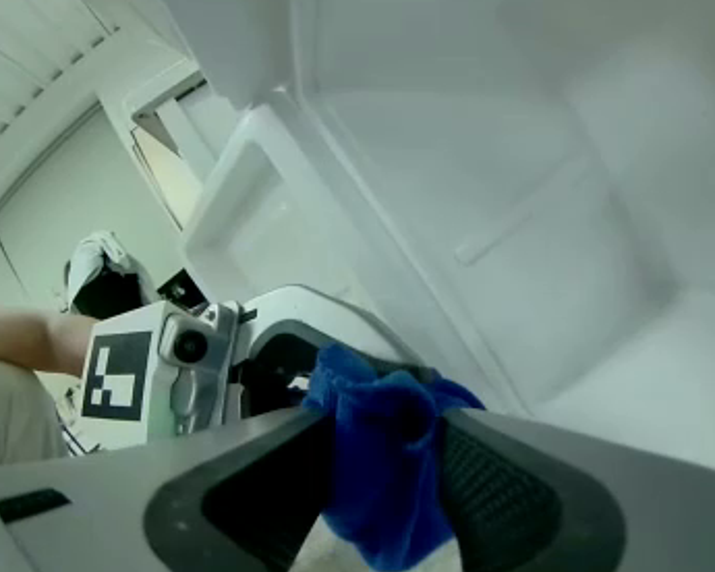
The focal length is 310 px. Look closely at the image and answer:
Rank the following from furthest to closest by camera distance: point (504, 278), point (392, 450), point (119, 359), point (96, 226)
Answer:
point (96, 226), point (504, 278), point (119, 359), point (392, 450)

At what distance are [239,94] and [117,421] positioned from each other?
212mm

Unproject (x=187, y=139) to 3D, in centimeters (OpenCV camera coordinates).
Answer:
(-38.9, -32.4, 61.9)

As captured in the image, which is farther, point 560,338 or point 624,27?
point 560,338

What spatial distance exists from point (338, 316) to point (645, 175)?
0.23 m

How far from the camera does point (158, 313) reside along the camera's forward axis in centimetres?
16.6

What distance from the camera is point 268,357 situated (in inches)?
6.53

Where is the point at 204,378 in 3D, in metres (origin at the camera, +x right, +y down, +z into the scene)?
(-0.084, 0.051, 0.161)

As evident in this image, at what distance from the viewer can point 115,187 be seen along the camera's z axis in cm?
244.0

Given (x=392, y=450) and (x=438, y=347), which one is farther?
(x=438, y=347)

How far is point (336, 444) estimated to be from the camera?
0.11 m

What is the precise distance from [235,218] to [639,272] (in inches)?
15.64

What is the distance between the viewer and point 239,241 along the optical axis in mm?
365

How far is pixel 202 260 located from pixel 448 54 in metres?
0.37

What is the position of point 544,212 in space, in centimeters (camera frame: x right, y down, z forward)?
(13.1, -5.0, 19.5)

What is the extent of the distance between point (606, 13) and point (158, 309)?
1.042 ft

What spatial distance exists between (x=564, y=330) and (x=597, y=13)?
0.22m

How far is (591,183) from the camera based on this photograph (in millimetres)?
192

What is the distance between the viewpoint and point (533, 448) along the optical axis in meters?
0.07

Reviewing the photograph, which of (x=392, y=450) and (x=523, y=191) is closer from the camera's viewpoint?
(x=392, y=450)

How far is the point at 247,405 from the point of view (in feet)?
0.52

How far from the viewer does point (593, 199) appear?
19.4cm

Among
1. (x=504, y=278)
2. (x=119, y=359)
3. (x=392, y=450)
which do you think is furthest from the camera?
(x=504, y=278)
